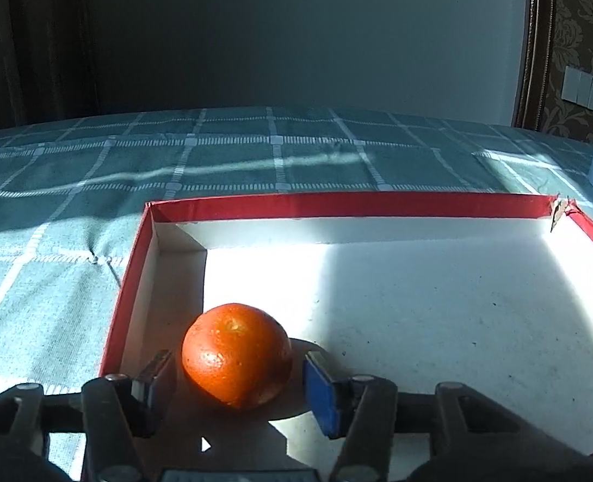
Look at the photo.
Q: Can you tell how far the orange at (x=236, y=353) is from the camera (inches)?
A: 5.5 in
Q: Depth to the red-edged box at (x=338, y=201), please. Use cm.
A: 25.2 cm
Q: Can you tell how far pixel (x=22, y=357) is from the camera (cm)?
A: 15.7 cm
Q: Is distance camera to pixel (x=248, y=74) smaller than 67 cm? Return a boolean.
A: False
